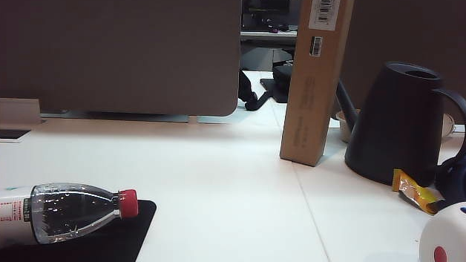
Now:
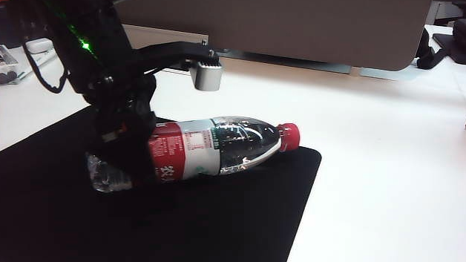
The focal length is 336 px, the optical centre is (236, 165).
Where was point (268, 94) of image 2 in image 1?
[109, 152]
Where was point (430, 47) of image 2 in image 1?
[253, 92]
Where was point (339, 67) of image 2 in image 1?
[178, 117]
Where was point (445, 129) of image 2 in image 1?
[266, 161]
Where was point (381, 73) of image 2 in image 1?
[215, 118]
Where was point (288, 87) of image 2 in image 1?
[129, 142]
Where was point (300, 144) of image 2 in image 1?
[138, 201]
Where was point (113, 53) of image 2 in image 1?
moved
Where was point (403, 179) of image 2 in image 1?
[229, 213]
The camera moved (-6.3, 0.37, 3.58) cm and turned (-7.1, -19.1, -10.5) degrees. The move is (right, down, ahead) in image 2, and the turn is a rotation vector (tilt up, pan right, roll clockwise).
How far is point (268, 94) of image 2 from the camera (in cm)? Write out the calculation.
Match in image 1: (109, 152)
Lens distortion: small
Without the rotation = (109, 152) rotated by (7.1, 19.1, 10.5) degrees = (233, 100)
Shift in x = 233 - 268 = -35 px
Pixels from centre = 233 - 236 = -3 px
Depth = (focal length * move right - pixels from centre * move ahead) / shift = (336 * (-6.3) - (-3) * 3.58) / (-35) = (-2116.8 - (-10.74)) / (-35) = -2106.06 / (-35) = 60.2 cm
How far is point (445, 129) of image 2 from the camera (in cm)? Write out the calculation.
Match in image 1: (266, 161)
Lens distortion: small
Without the rotation = (266, 161) rotated by (7.1, 19.1, 10.5) degrees = (392, 134)
Shift in x = 392 - 445 = -53 px
Pixels from centre = 392 - 236 = 156 px
Depth = (focal length * move right - pixels from centre * move ahead) / shift = (336 * (-6.3) - 156 * 3.58) / (-53) = (-2116.8 - 558.48) / (-53) = -2675.28 / (-53) = 50.5 cm
